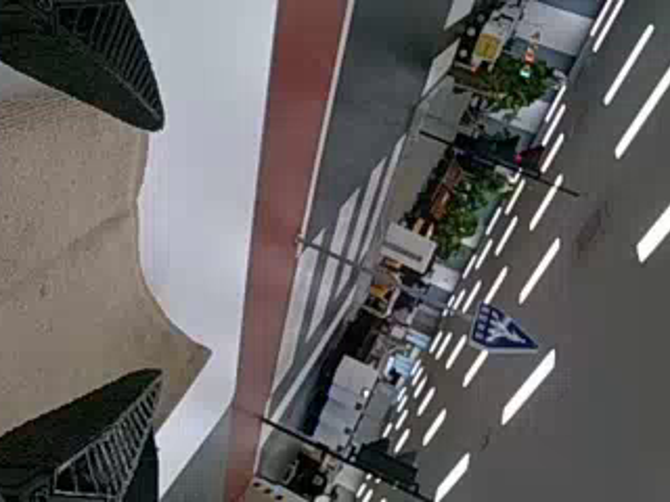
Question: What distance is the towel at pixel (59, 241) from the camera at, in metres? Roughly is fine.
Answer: ~0.29 metres

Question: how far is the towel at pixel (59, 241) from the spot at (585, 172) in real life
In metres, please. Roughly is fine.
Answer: ~8.03 metres

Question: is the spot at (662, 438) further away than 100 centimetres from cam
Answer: Yes

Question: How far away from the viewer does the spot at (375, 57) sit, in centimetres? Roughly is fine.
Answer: ~373 centimetres

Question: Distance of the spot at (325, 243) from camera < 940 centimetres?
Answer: Yes

